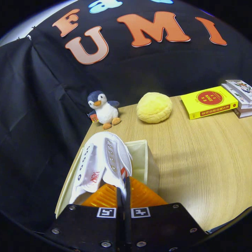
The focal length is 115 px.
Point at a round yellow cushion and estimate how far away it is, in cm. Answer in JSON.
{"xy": [154, 107], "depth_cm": 43.9}
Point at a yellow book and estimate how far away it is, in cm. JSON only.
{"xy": [209, 101], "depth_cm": 38.8}
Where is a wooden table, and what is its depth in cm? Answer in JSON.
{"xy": [210, 157], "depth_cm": 28.0}
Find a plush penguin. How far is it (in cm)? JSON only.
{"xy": [104, 109], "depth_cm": 56.8}
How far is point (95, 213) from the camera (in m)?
0.060
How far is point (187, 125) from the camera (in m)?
0.415
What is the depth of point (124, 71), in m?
0.633
